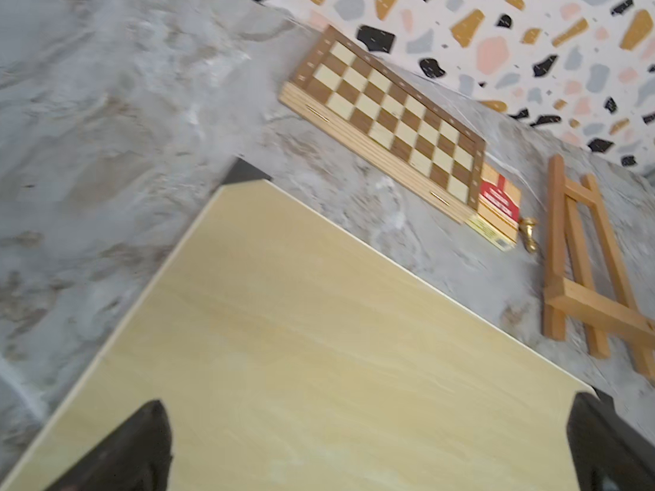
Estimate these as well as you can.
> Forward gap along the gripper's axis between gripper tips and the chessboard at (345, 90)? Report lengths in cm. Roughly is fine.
36 cm.
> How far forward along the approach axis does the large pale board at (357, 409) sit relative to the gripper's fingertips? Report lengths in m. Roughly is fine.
0.13 m.
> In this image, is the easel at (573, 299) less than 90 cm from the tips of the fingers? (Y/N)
Y.
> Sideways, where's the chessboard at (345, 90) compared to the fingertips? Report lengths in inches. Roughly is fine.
1 in left.
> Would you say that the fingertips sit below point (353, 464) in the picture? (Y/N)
N.
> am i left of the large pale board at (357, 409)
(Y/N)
N.
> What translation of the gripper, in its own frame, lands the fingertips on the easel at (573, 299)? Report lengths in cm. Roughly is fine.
21 cm right, then 19 cm down, then 26 cm forward.
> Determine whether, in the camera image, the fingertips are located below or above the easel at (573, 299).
Below.
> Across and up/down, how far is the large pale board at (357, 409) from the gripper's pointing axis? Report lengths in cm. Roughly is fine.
1 cm left, then 18 cm down.
